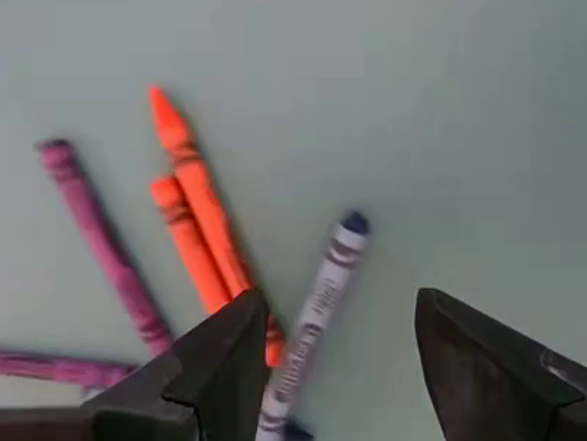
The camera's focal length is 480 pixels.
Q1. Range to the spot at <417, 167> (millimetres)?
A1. roughly 130 mm

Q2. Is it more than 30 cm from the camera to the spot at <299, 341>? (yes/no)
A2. no

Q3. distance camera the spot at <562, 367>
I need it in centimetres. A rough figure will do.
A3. roughly 7 cm

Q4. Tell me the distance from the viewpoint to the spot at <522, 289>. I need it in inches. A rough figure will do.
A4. roughly 5 in

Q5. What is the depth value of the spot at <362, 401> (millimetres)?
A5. roughly 155 mm

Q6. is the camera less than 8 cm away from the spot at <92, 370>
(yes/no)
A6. no

